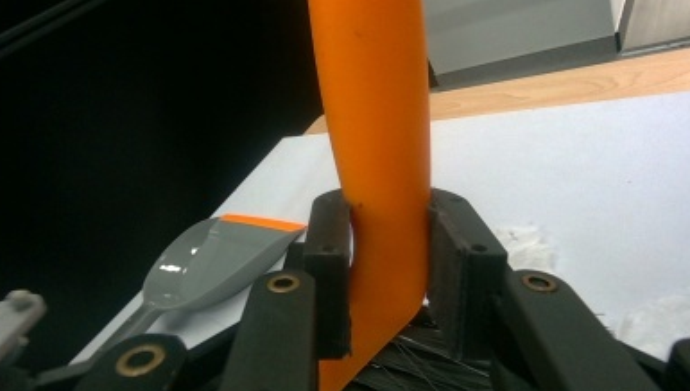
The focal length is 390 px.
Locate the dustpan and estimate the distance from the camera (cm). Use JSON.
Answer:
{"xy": [210, 269], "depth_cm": 45.1}

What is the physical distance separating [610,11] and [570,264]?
1.590m

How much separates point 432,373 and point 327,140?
1.262ft

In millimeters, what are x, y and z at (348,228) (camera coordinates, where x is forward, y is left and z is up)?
(87, -1, -7)

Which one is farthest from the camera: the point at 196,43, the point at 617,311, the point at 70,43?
the point at 196,43

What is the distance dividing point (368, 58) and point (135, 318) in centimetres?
43.8

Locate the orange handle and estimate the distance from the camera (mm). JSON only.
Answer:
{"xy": [377, 94], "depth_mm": 84}

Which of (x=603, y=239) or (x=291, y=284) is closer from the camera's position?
(x=291, y=284)

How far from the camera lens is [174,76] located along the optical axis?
2.418 ft

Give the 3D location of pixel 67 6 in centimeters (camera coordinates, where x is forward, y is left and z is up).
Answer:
(63.4, 44.6, 30.4)

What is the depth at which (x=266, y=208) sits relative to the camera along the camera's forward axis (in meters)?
0.493

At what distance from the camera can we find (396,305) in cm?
9.9

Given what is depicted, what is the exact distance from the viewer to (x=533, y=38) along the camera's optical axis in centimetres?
157.8

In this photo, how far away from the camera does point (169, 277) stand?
0.467 m

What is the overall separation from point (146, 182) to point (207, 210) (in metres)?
0.122

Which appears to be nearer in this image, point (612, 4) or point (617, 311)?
point (617, 311)

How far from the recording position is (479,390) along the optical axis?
0.665 feet

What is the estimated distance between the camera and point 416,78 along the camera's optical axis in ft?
0.284

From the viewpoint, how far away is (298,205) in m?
0.460
